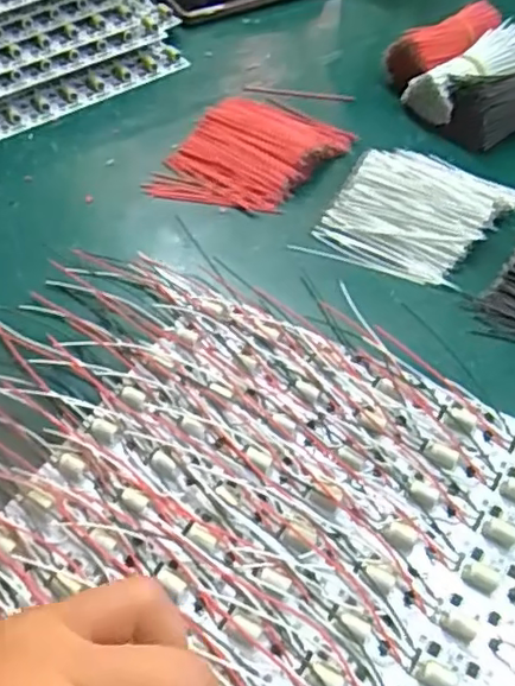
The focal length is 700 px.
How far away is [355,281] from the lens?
395 millimetres

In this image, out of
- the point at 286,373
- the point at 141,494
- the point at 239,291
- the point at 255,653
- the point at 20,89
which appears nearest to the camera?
the point at 255,653

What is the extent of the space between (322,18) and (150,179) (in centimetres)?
25.1

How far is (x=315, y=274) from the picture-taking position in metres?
0.402

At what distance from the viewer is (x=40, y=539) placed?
29.3 centimetres

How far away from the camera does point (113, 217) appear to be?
43.9 cm

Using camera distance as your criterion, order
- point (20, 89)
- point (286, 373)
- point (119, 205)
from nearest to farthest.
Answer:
point (286, 373) → point (119, 205) → point (20, 89)

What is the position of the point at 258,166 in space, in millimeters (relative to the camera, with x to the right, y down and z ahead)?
(0, -110, 449)

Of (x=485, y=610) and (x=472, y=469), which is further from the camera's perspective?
(x=472, y=469)

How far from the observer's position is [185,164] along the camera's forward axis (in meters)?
0.466

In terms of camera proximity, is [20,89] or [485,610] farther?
[20,89]

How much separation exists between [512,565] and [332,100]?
1.152 ft

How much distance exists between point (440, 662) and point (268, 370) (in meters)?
0.154

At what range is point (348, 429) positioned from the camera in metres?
0.325

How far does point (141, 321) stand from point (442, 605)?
0.207 m

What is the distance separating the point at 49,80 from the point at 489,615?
45.3cm

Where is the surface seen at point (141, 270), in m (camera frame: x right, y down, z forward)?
(-0.065, -0.041, 0.400)

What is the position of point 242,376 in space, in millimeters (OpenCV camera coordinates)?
(-7, 17, 346)

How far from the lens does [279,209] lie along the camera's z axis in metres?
0.443

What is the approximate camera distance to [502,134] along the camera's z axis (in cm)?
46.9

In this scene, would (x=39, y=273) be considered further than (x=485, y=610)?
Yes

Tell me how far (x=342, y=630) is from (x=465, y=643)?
0.155ft

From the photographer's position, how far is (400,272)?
398mm
